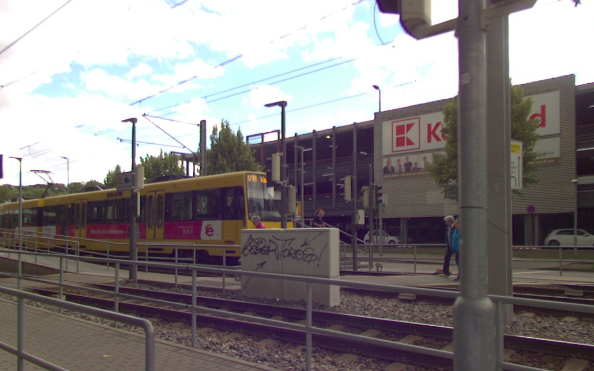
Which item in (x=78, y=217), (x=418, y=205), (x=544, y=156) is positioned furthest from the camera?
(x=418, y=205)

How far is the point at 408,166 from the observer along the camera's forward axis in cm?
4322

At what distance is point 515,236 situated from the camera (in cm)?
791

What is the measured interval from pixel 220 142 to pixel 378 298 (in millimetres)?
35319

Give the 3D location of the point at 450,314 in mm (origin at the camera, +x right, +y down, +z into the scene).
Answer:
(2561, 2105, 8568)

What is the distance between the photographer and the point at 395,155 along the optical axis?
4411 cm

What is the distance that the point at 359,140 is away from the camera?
51836 mm

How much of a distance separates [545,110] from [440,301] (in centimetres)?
3124

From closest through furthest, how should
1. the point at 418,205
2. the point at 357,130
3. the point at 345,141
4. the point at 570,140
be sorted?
the point at 570,140, the point at 418,205, the point at 357,130, the point at 345,141

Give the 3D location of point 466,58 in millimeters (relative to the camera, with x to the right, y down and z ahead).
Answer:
(678, -495, 2151)

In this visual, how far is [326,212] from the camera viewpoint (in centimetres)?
4871

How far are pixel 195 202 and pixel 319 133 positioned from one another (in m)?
31.3

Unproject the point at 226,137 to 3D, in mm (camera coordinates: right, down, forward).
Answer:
(-6355, -4056, 45150)

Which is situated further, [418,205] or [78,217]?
[418,205]

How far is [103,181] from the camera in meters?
58.5

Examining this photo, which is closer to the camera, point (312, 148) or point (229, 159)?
point (229, 159)

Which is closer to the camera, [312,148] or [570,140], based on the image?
[570,140]

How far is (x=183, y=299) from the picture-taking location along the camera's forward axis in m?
9.87

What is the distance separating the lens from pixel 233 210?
18136 millimetres

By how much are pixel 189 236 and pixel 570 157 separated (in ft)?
91.3

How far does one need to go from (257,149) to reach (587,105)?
3022cm

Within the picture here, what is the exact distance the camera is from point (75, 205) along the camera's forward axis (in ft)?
87.5

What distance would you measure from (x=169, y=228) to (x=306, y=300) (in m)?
12.6
